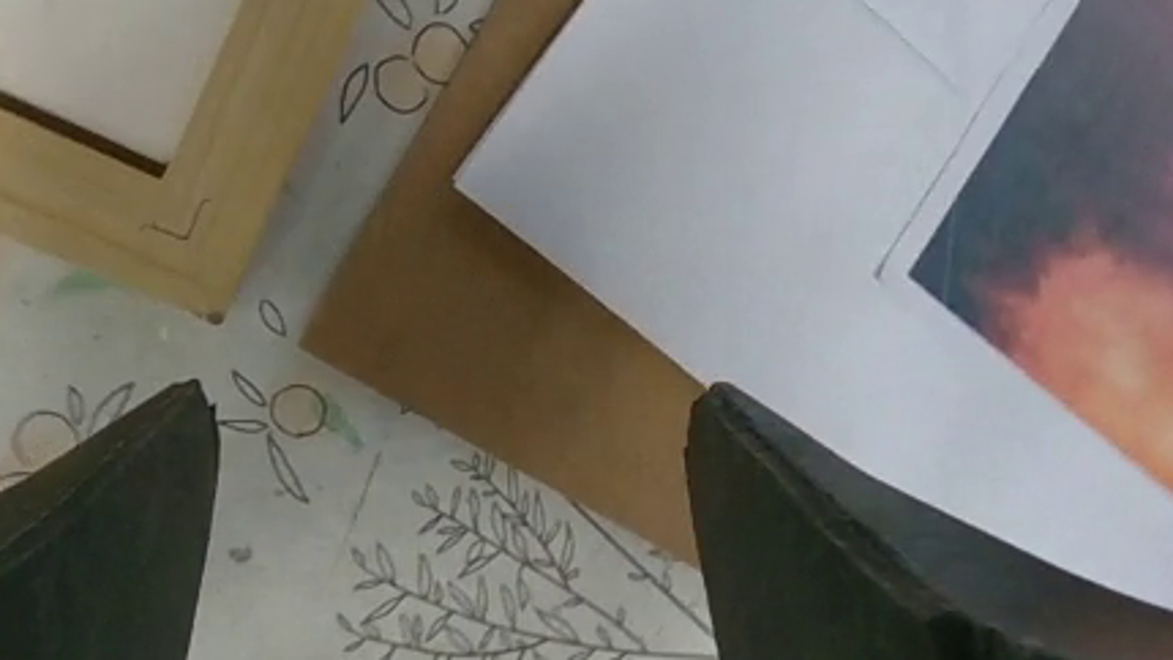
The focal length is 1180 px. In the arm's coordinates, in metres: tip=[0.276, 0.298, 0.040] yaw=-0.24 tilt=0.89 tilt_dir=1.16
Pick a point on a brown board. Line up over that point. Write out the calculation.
Brown board: pixel (462, 328)
Where the gripper would land: (406, 387)
Error right in the picture ≈ 0.008 m
Error up in the picture ≈ 0.008 m
Picture right, in the arm's axes = (cos(yaw), sin(yaw)) = (cos(-0.24), sin(-0.24)) = (0.971, -0.238)
Picture up, in the arm's axes = (-sin(yaw), cos(yaw)) = (0.238, 0.971)
Move = error right × picture right + error up × picture up = 0.008 × (0.971, -0.238) + 0.008 × (0.238, 0.971) = (0.010, 0.006) m
Target = tip + move = (0.276, 0.298) + (0.010, 0.006) = (0.286, 0.304) m
Length of the move = √(0.010² + 0.006²) = 0.012 m
Lined up before moving (within 0.02 m)? 0.012 < 0.02, so yes
